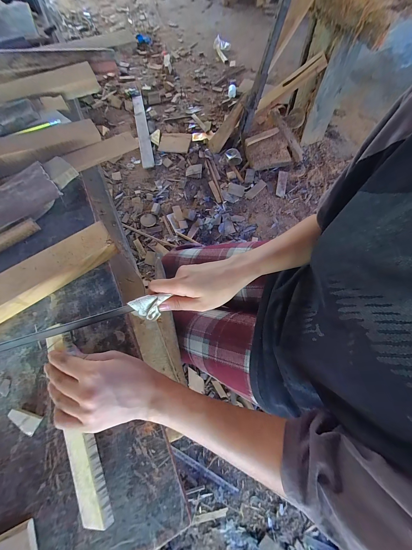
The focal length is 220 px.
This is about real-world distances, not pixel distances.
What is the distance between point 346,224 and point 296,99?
55.60 inches

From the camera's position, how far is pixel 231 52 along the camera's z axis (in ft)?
6.053

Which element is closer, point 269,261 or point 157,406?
point 157,406

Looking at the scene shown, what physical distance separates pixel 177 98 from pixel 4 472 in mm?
2007

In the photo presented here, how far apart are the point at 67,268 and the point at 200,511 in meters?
0.972

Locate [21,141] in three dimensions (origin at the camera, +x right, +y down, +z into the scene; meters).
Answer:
(-0.318, -0.231, 0.375)

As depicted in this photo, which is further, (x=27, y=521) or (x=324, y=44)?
(x=324, y=44)

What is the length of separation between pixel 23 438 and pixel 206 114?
70.44 inches

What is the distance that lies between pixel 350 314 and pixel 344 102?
192.8cm

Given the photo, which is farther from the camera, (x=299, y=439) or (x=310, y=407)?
(x=310, y=407)

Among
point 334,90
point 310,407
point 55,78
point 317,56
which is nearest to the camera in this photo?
point 310,407

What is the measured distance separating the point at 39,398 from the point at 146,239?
0.958 metres

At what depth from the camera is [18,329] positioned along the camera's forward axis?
0.983ft

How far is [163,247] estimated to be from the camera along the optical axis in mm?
1134

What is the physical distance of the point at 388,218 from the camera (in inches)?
7.86

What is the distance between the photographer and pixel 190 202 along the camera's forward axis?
4.007 feet

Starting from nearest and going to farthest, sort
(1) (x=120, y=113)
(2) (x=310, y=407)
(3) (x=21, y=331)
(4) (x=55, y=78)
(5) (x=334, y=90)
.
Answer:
(3) (x=21, y=331), (2) (x=310, y=407), (4) (x=55, y=78), (5) (x=334, y=90), (1) (x=120, y=113)

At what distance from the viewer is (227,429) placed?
0.250 meters

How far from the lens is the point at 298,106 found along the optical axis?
4.071 feet

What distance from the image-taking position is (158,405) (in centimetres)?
25.2

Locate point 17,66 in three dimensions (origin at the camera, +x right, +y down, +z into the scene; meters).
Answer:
(-0.357, -0.395, 0.412)

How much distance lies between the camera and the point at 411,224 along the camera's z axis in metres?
0.182

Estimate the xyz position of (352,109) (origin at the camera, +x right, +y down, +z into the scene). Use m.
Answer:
(1.019, -1.155, 1.513)
